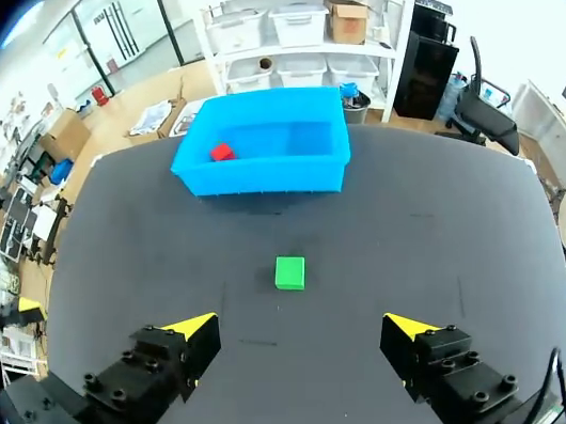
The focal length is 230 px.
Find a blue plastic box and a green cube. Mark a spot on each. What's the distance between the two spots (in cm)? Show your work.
Blue plastic box: pixel (285, 134), depth ≈ 34.5 cm
Green cube: pixel (291, 267), depth ≈ 23.0 cm
Offset in the image plane ≈ 20.4 cm
Depth offset = 34.5 - 23.0 = 11.5 cm
Straight-line distance = √(offset in the image plane² + depth offset²) = √(20.4² + 11.5²) = 23.4 cm
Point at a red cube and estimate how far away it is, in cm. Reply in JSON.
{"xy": [221, 154], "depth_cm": 29.7}
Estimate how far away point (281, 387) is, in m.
0.206
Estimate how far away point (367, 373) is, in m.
0.209
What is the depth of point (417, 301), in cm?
23.7
